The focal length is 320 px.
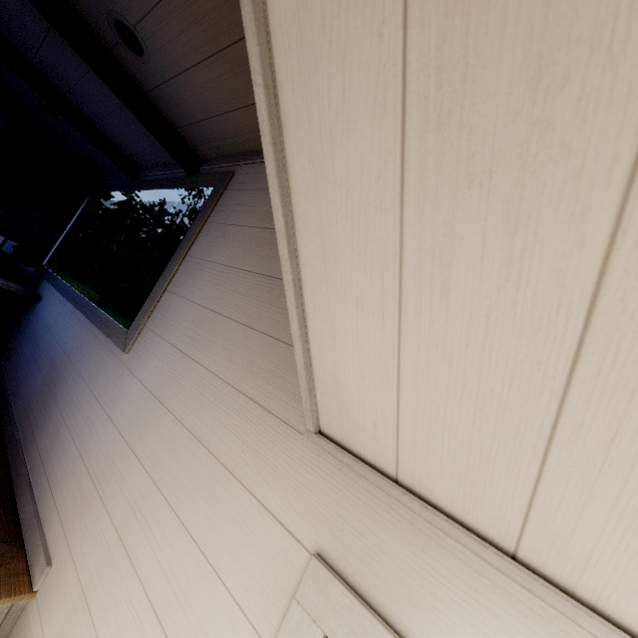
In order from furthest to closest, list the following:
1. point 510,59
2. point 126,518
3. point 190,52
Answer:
point 190,52
point 126,518
point 510,59

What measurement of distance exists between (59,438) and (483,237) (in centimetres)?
218

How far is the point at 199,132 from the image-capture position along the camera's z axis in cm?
190

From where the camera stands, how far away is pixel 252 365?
1140 millimetres

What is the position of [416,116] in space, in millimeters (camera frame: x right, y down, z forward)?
(121, -253, 398)

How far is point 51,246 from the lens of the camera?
12.0ft

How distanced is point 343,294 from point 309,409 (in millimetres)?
359

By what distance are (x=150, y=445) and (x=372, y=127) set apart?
1352 millimetres

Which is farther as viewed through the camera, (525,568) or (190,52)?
(190,52)

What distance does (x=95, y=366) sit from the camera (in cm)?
182

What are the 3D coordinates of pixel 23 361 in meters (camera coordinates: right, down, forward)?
(-2.36, 0.34, 2.55)

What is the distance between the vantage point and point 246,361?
3.82 ft

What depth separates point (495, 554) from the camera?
565 millimetres

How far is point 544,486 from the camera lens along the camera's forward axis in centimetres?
47

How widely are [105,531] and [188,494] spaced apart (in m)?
0.46

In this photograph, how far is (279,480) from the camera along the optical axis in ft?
2.94

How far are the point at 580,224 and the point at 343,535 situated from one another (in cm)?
77

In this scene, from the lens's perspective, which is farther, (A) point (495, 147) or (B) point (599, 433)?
(B) point (599, 433)

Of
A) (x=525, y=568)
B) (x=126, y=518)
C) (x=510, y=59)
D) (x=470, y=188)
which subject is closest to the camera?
(x=510, y=59)

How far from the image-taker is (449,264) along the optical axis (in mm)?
442

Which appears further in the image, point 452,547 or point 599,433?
point 452,547

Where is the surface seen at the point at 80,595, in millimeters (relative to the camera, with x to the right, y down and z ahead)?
(-851, 986, 1137)

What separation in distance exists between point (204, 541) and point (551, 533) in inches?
35.3
